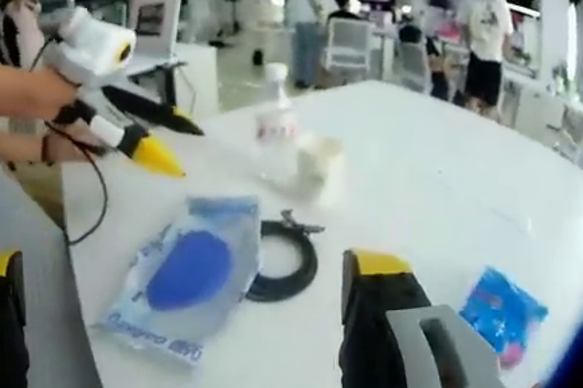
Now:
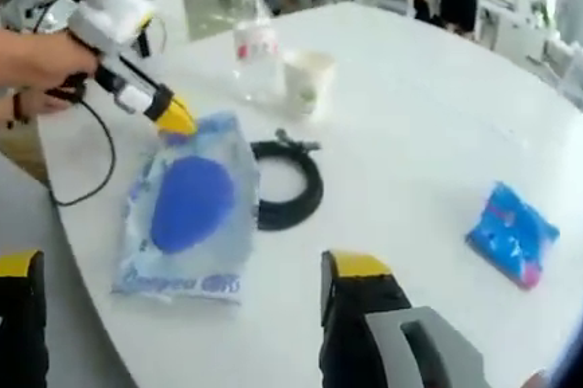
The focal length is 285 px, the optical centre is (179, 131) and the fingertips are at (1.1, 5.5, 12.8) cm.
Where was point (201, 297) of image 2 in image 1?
[166, 355]
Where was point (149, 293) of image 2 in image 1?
[124, 336]
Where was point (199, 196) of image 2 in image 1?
[201, 266]
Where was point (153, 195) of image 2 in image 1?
[162, 256]
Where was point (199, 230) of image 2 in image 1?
[192, 296]
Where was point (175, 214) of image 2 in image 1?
[175, 276]
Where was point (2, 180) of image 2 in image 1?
[19, 211]
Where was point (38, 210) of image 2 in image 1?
[52, 248]
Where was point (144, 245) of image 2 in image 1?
[138, 296]
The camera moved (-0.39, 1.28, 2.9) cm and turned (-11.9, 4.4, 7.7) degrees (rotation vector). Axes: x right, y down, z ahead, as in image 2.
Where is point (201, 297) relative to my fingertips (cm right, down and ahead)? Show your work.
Match in image 1: (166, 355)
Lens distortion: too large to triangulate
Depth ≈ 18.0 cm
Right of the camera ≈ 1.6 cm
Down from the camera ≈ 12.0 cm
Offset = (right, down, depth) − fingertips = (1.6, 12.0, 18.0) − (1.1, 5.5, 12.8) = (0.5, 6.5, 5.2) cm
Between the fingers? no
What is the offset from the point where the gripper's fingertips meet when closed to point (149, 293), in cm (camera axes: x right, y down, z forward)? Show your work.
Match in image 1: (124, 336)
Lens distortion: too large to triangulate
Depth ≈ 18.8 cm
Right of the camera ≈ -2.2 cm
Down from the camera ≈ 12.1 cm
Offset = (right, down, depth) − fingertips = (-2.2, 12.1, 18.8) − (1.1, 5.5, 12.8) = (-3.3, 6.6, 6.0) cm
Between the fingers? no
